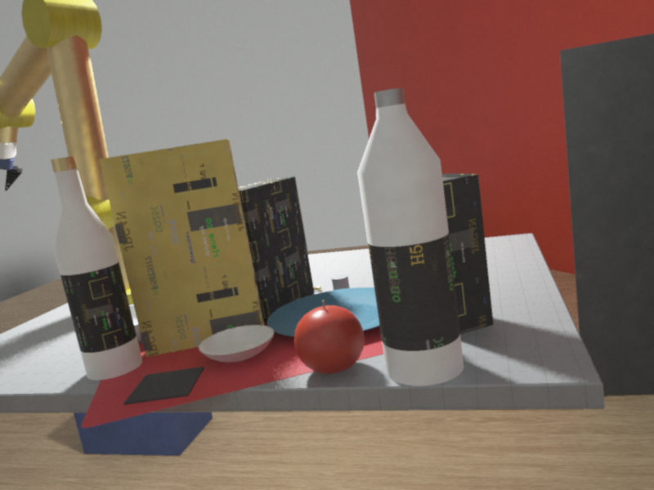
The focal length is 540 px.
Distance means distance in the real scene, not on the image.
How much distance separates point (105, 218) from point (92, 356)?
0.40 m

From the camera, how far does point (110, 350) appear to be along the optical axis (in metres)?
0.73

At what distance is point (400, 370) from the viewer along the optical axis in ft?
1.93

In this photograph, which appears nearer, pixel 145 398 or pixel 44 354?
pixel 145 398

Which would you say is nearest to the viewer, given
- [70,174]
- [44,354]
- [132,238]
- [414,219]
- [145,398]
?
[414,219]

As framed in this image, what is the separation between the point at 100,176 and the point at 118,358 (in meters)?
0.45

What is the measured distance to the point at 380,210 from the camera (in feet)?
1.81

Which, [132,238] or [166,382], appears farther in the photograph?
[132,238]

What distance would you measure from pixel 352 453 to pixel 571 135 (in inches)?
53.38

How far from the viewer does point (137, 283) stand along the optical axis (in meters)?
0.78

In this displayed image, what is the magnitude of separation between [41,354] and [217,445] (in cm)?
139.0

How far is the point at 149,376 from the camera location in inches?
28.24

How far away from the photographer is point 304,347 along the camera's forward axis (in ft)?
2.02

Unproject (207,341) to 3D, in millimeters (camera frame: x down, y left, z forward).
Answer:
(136, 168, 760)

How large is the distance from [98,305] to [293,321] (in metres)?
0.28

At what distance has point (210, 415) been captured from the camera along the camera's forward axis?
92.32 inches

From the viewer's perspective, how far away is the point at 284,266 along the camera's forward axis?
2.977 feet

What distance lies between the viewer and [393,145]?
21.30 inches

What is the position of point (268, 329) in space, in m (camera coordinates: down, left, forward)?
(0.120, 0.083, 0.767)

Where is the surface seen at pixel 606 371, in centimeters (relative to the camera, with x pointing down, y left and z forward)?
(47.3, -104.5, 202.3)

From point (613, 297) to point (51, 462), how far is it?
2288 millimetres

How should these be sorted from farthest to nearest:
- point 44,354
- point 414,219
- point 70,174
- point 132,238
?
1. point 44,354
2. point 132,238
3. point 70,174
4. point 414,219
